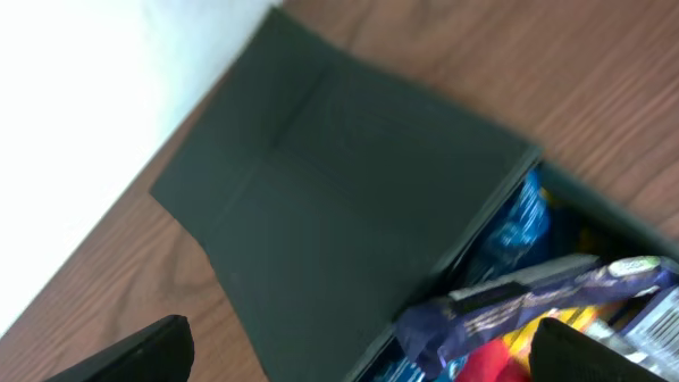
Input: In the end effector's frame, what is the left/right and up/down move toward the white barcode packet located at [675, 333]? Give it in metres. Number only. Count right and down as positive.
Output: +0.154, +0.061
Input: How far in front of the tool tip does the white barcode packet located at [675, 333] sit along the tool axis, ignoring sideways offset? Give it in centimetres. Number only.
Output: 6.1
